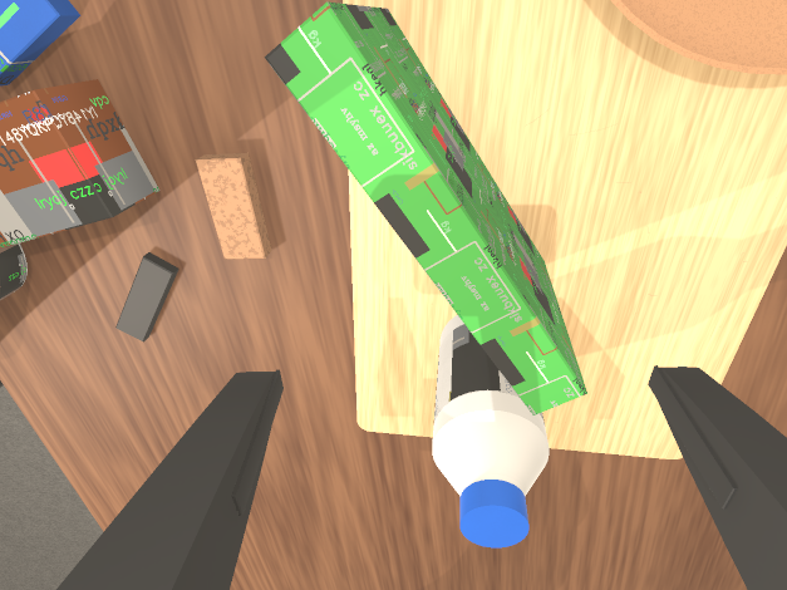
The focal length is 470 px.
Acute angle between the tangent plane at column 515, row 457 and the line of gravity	32 deg
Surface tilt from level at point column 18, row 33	0 deg
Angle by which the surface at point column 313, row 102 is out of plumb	90 deg
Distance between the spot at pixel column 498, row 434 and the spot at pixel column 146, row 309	25.1 cm
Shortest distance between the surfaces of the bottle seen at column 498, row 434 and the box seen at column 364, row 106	2.4 cm
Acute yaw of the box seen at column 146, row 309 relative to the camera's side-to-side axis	58 deg
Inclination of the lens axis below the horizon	58 deg
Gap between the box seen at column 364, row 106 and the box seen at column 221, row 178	8.5 cm
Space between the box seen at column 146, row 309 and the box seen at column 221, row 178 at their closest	4.1 cm
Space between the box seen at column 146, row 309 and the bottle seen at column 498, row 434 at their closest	18.0 cm
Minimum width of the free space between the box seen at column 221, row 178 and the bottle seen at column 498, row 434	12.3 cm
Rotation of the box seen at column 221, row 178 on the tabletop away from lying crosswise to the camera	85 deg
